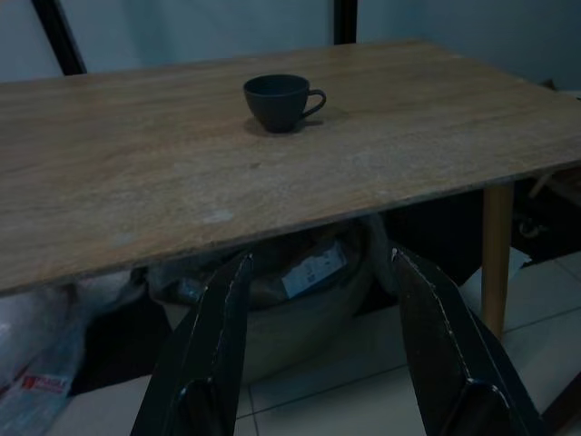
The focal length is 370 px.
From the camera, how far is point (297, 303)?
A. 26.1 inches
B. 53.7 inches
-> A
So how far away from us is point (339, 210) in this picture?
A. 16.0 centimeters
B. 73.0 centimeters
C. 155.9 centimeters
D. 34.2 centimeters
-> D
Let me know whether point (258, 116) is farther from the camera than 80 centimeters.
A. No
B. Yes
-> A
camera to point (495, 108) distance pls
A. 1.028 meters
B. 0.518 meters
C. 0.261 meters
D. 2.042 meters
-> B
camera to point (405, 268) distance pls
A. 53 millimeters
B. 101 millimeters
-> B
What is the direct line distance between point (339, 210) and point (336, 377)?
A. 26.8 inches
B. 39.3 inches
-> A
